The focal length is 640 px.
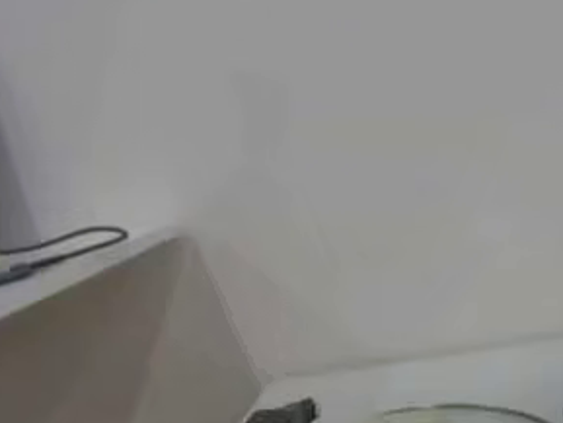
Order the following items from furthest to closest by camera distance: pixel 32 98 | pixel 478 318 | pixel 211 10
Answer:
pixel 32 98 > pixel 211 10 > pixel 478 318

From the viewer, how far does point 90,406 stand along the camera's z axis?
868mm

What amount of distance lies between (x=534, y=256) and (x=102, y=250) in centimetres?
43.7

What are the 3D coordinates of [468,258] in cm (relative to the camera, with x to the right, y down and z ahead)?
(20.7, 5.1, 68.9)

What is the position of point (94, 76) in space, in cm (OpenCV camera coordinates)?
(-21.0, -15.4, 81.7)

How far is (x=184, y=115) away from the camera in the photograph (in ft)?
2.573

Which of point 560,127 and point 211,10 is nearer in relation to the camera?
point 560,127

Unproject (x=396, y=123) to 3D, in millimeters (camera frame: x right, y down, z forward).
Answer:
(127, -96, 701)

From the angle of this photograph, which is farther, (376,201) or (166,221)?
(166,221)

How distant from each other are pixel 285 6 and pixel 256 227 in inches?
9.71

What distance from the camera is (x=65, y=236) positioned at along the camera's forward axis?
0.766 m

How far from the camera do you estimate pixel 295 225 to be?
0.754 metres

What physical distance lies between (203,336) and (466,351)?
320mm

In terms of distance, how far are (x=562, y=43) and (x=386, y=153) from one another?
21.8 cm

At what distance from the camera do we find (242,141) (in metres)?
0.764

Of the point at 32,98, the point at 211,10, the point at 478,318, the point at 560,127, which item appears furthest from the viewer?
the point at 32,98

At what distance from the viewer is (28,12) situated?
835 mm

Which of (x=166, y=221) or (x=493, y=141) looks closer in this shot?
(x=493, y=141)

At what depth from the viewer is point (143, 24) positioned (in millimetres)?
788

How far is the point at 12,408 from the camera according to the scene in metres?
0.905

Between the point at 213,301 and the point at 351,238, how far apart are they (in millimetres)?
189

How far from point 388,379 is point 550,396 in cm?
18.1

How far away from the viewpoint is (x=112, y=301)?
840mm
